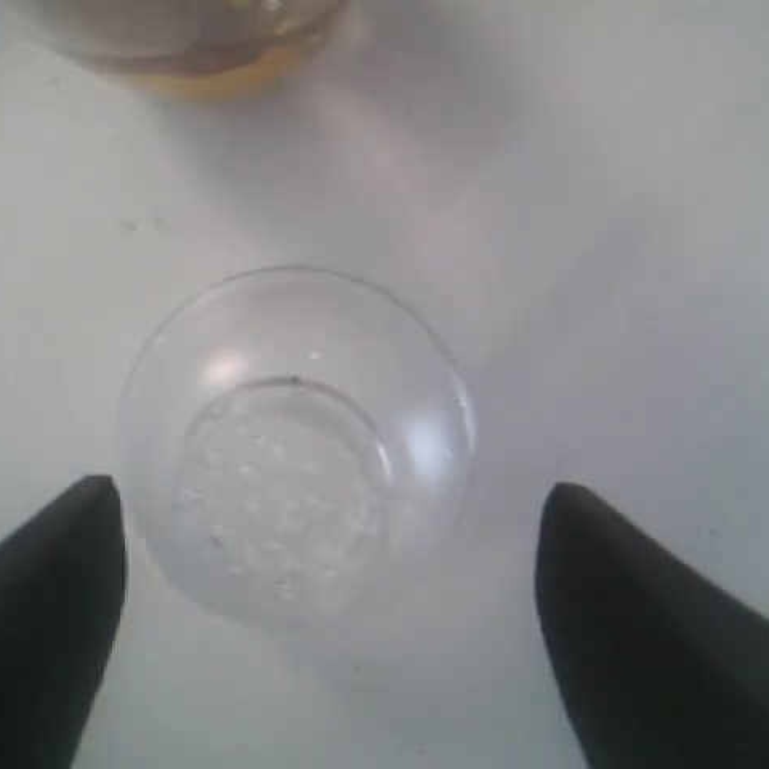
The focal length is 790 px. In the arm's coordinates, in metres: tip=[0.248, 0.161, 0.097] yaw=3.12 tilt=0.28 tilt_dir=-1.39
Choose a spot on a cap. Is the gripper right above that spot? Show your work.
Cap: pixel (298, 446)
Where the gripper would land: (342, 449)
Offset right in the image: about -0.012 m
Offset up in the image: about 0.000 m
Image right, in the arm's axes = (cos(yaw), sin(yaw)) = (cos(3.12), sin(3.12)) = (-1.000, 0.022)
Image up, in the arm's axes = (-sin(yaw), cos(yaw)) = (-0.022, -1.000)
Move = offset right * image right + offset up * image up = -0.012 * (-1.000, 0.022) + 0.000 * (-0.022, -1.000) = (0.012, 0.000) m
Goal = tip + move = (0.248, 0.161) + (0.012, 0.000) = (0.260, 0.161) m
Distance to move = sqrt(0.012^2 + 0.000^2) = 0.012 m
Lined up (within 0.02 m)? 0.012 < 0.02, so yes
